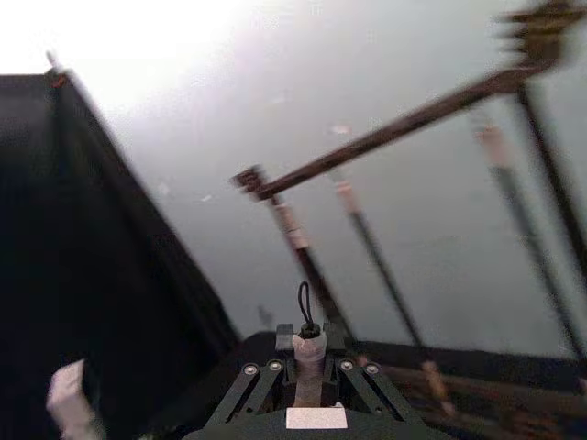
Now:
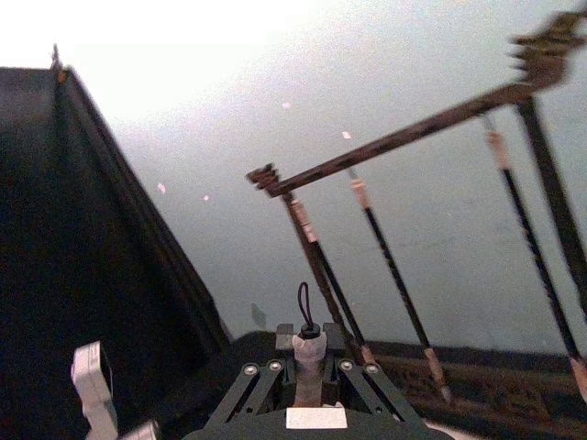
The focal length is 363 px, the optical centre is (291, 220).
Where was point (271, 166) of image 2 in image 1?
[254, 168]
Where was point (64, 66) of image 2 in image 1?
[61, 71]
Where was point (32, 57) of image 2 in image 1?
[28, 63]
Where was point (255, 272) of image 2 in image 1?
[258, 273]
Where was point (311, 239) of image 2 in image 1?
[300, 245]
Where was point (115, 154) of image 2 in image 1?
[115, 157]
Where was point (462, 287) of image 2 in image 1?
[469, 288]
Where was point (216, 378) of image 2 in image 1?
[222, 381]
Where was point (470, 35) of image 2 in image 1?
[466, 15]
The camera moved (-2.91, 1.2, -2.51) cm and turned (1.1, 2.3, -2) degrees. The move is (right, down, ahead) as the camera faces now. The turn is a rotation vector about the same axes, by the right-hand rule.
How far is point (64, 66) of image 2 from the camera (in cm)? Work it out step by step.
Match in image 1: (61, 71)
Lens distortion: small
Without the rotation = (61, 71) rotated by (-1.1, -2.3, 2) degrees = (47, 67)
Shift in x = 47 − 64 = -17 px
Pixels from centre = 47 − 291 = -244 px
Depth = (focal length × move right − pixels from centre × move ahead) ÷ shift = (363 × (-2.91) − (-244) × (-2.51)) ÷ (-17) = (-1056.33 − 612.44) ÷ (-17) = -1668.77 ÷ (-17) = 98.2 cm
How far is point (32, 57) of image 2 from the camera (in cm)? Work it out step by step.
Match in image 1: (28, 63)
Lens distortion: small
Without the rotation = (28, 63) rotated by (-1.1, -2.3, 2) degrees = (13, 57)
Shift in x = 13 − 32 = -19 px
Pixels from centre = 13 − 291 = -278 px
Depth = (focal length × move right − pixels from centre × move ahead) ÷ shift = (363 × (-2.91) − (-278) × (-2.51)) ÷ (-19) = (-1056.33 − 697.78) ÷ (-19) = -1754.11 ÷ (-19) = 92.3 cm
